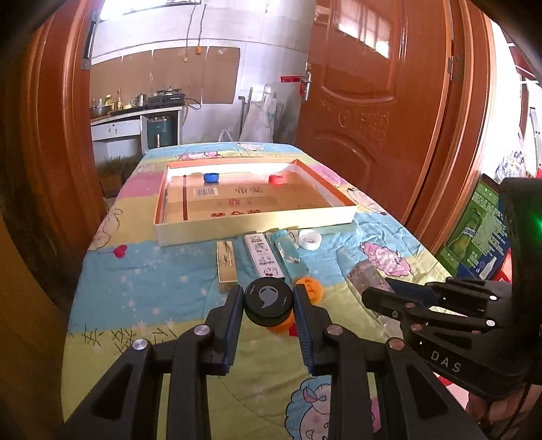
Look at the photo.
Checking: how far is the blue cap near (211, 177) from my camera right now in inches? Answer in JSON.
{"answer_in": 14.5}
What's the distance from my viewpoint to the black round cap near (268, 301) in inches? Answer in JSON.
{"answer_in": 4.5}
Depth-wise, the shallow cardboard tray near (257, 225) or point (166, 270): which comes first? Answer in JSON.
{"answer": "point (166, 270)"}
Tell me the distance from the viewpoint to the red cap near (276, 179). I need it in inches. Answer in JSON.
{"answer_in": 15.6}
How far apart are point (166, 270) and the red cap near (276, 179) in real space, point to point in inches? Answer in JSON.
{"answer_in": 10.8}
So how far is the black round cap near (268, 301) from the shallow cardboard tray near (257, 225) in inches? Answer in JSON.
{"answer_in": 6.4}
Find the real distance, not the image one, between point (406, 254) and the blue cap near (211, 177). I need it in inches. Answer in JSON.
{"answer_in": 14.7}
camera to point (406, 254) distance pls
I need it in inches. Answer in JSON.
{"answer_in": 11.3}
